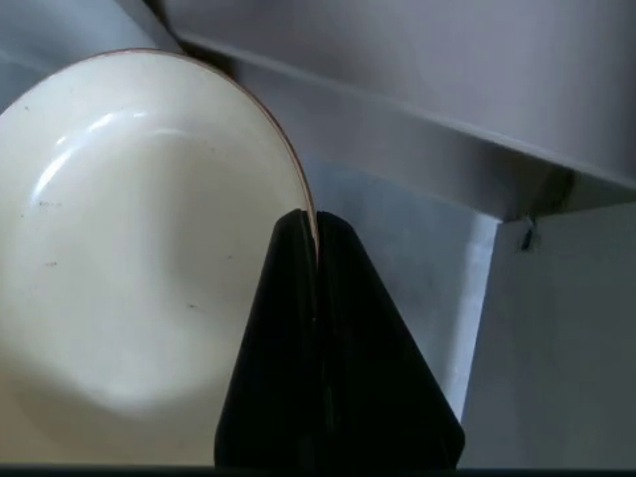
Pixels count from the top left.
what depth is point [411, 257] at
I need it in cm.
71.2
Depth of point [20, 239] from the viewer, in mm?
180
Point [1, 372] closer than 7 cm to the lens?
no
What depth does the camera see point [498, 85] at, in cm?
33.3
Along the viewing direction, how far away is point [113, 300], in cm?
18.5
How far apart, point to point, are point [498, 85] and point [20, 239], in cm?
33.0
